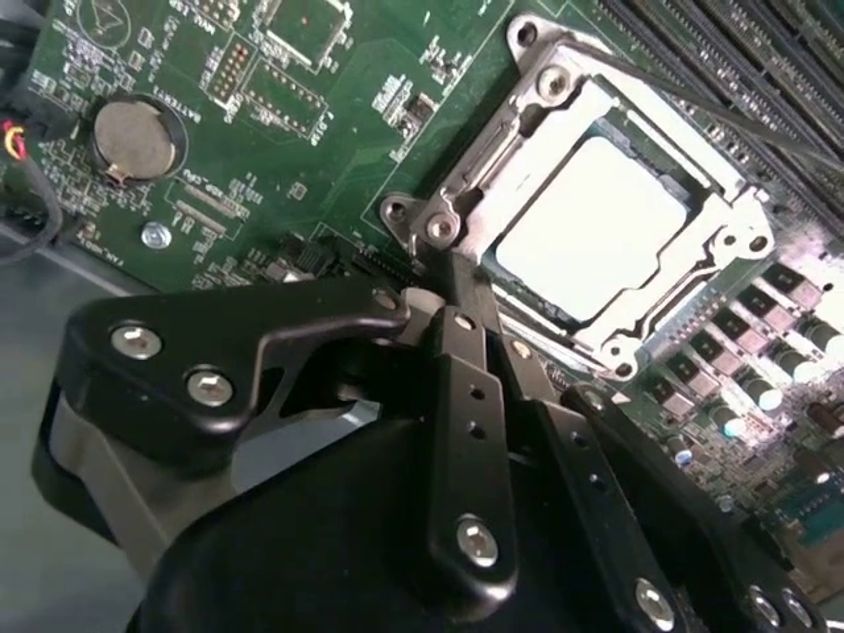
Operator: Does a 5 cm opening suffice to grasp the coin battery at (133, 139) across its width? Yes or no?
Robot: yes
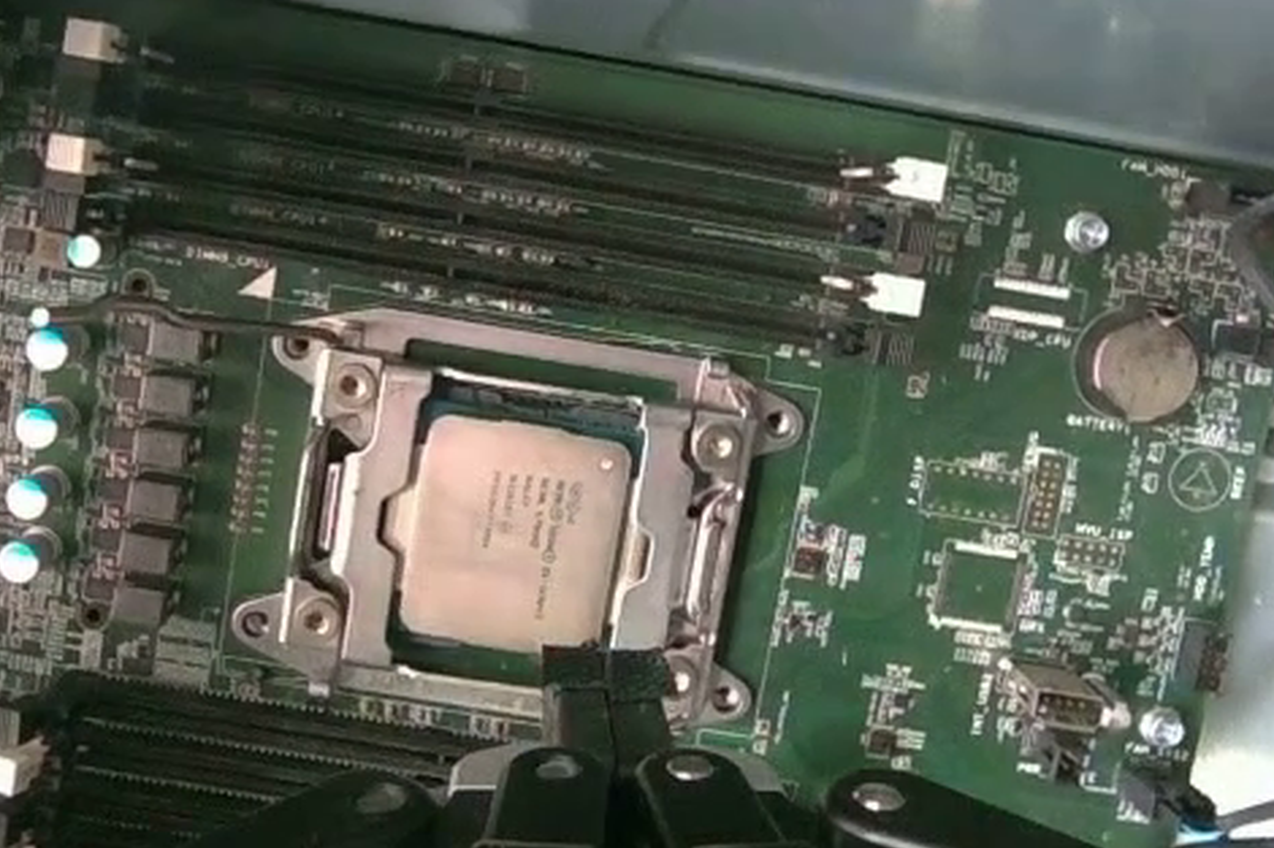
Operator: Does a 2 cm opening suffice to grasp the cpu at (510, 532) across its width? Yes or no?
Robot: no
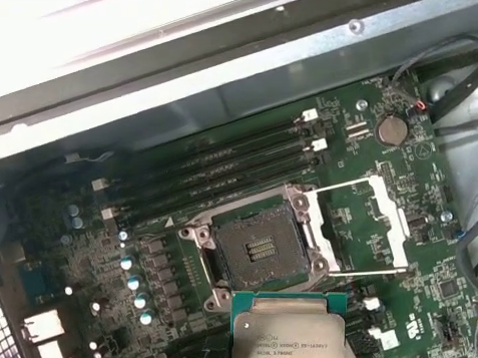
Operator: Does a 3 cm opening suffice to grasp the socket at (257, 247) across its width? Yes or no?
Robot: no
